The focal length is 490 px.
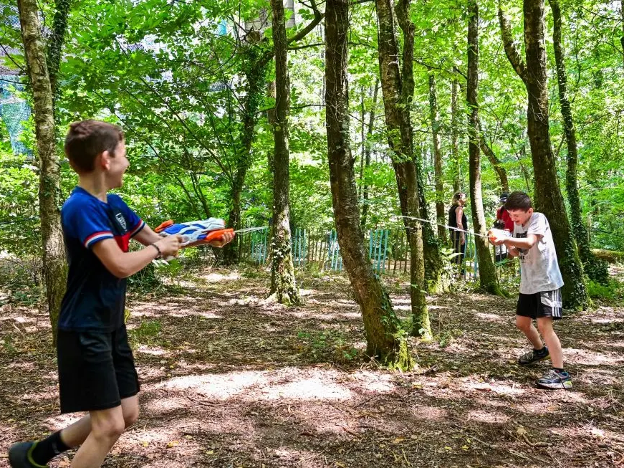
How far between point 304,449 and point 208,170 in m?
9.04

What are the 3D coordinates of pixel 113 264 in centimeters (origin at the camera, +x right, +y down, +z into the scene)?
(-81, 12, 203)

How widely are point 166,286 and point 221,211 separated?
16.2ft

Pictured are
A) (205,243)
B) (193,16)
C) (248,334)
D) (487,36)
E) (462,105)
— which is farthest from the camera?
(462,105)

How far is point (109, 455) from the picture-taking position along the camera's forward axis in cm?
299

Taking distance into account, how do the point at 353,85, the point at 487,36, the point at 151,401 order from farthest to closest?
the point at 353,85
the point at 487,36
the point at 151,401

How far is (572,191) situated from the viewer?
1003 cm

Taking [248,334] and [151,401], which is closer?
[151,401]

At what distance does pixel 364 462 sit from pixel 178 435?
1251mm

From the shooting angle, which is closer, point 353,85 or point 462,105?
point 462,105

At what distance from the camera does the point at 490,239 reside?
4.15 m

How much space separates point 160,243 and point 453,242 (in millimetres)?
11480

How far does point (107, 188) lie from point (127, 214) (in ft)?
0.65

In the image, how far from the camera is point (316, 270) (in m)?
13.9

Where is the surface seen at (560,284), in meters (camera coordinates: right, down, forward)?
(2.29, 0.47, 4.51)

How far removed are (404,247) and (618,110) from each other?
7836 millimetres

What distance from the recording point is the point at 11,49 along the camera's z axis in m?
9.50

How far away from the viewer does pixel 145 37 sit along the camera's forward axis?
32.7 feet

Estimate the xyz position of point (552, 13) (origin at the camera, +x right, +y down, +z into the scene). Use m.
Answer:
(5.60, -5.13, 11.41)

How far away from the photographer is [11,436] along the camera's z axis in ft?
10.7

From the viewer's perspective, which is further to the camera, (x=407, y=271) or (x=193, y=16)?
(x=407, y=271)

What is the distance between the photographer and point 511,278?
36.7ft

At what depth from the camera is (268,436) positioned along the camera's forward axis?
10.9 ft
